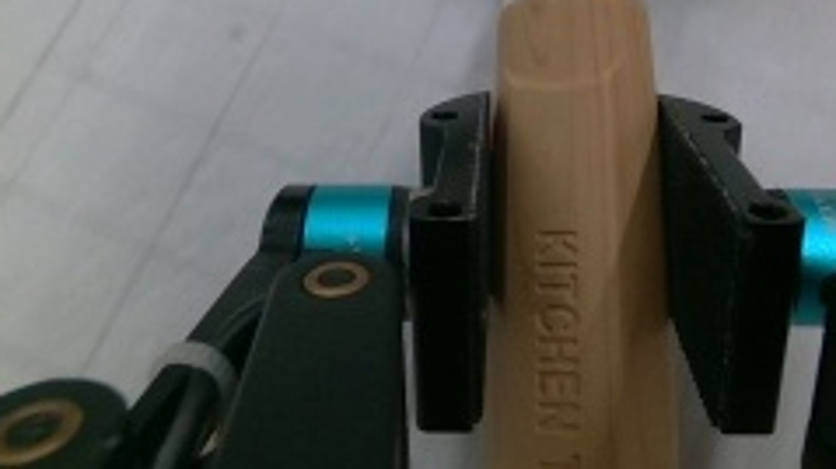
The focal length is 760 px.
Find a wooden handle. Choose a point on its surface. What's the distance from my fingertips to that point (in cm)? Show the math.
Where the fingertips would meet: at (565, 173), depth ≈ 11.4 cm
Wooden handle: at (578, 383), depth ≈ 7.6 cm
Forward = object depth − fingertip depth = 7.6 − 11.4 = -3.8 cm
Right of the fingertips ≈ -0.2 cm
Down from the fingertips ≈ 1.9 cm
Straight-line distance = √(forward² + right² + down²) = √((-3.8)² + (-0.2)² + 1.9²) = 4.3 cm
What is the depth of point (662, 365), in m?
0.08
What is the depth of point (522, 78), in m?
0.09
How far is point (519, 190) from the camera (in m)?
0.08
